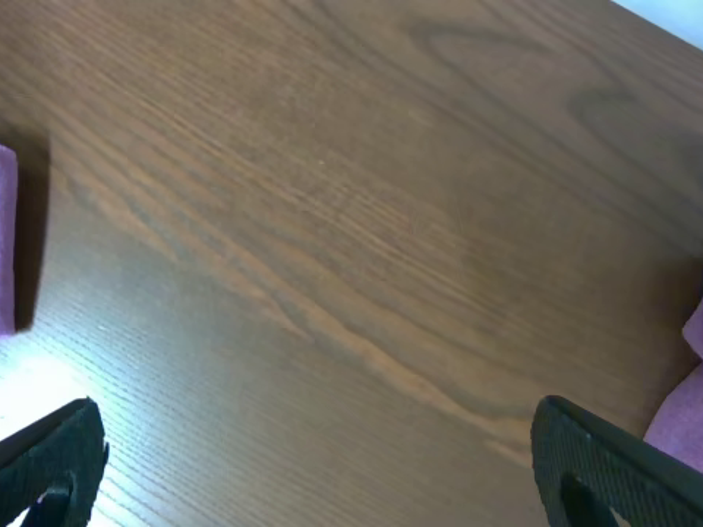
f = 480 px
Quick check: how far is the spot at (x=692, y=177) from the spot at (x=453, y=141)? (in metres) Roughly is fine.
0.19 m

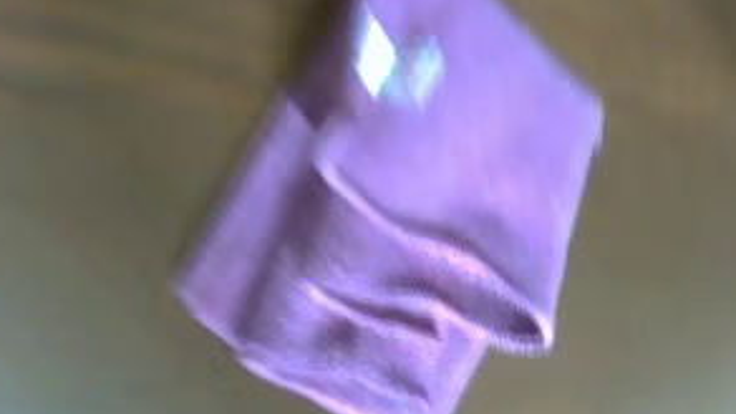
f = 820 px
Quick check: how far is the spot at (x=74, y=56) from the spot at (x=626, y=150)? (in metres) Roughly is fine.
0.24 m

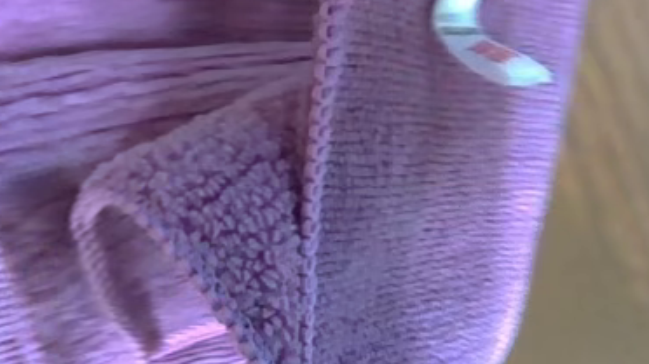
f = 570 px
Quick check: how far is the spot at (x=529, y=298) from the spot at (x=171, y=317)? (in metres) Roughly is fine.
0.17 m

